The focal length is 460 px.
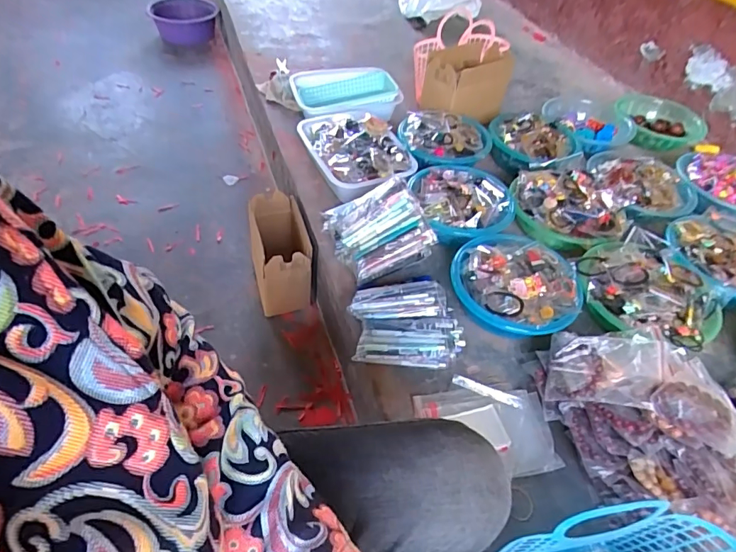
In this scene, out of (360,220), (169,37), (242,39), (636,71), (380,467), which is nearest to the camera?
(380,467)

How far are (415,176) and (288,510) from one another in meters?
0.815

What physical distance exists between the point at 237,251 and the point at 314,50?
868 millimetres

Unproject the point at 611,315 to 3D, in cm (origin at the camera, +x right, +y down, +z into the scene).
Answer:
(41.7, 6.8, 80.8)

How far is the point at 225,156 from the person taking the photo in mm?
1483

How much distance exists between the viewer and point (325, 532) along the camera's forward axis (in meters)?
0.292

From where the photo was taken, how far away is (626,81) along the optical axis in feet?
5.067

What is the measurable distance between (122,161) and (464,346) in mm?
1168

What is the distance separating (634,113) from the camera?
4.462ft

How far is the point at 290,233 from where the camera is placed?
1058 millimetres

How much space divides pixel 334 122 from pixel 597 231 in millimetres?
626

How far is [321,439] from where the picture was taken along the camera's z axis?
430mm

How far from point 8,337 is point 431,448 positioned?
1.135ft

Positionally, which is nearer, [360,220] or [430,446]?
[430,446]

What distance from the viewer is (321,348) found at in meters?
1.052

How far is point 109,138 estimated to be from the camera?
1541 mm

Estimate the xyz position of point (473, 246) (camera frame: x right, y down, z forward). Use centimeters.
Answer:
(19.8, -5.4, 87.8)

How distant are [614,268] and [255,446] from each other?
765 millimetres

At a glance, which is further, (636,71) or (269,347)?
(636,71)

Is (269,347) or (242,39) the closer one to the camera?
(269,347)

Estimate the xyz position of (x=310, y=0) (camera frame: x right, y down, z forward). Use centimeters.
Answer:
(-23.3, -111.9, 187.6)

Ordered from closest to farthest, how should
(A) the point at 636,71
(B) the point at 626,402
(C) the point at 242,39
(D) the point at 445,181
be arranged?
(B) the point at 626,402, (D) the point at 445,181, (A) the point at 636,71, (C) the point at 242,39

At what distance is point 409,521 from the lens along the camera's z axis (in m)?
0.393
